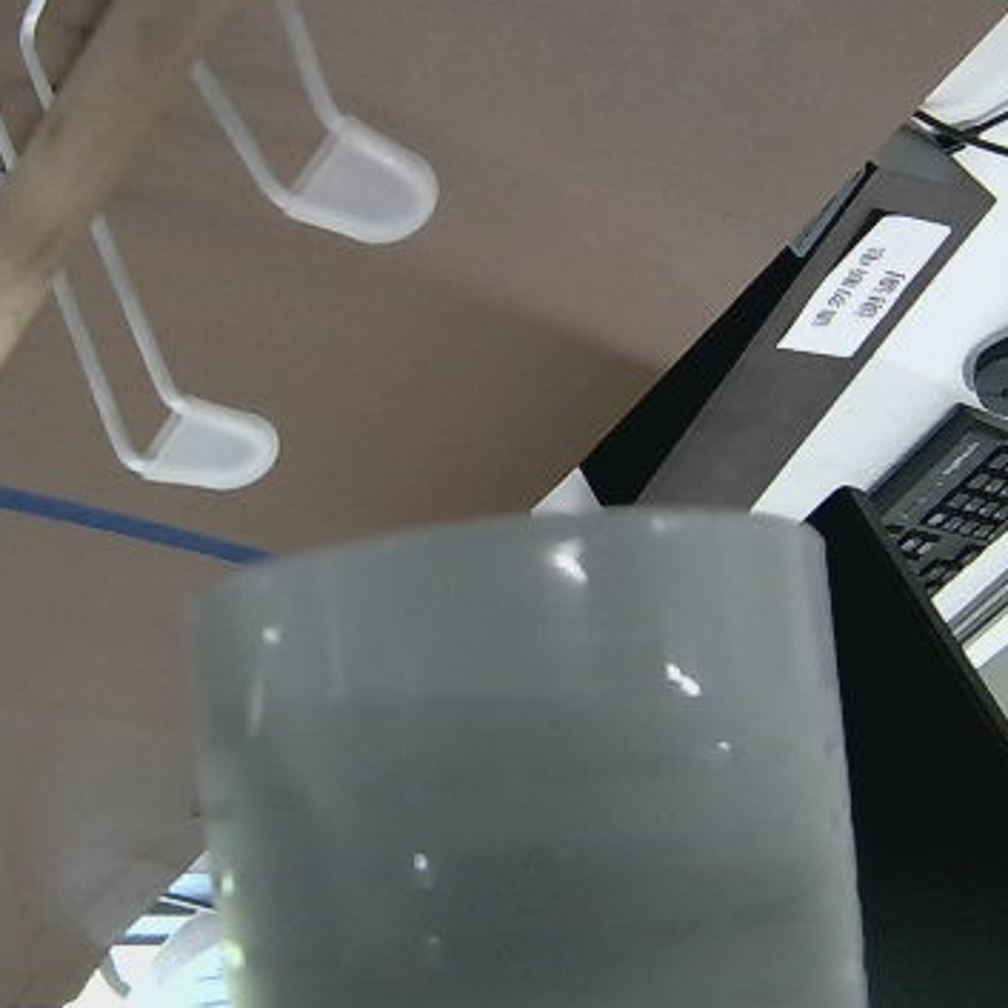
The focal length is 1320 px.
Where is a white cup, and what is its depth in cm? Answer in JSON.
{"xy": [526, 769], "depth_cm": 11.2}
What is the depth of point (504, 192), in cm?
44.6
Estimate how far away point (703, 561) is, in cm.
12.1
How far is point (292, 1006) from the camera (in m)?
0.12
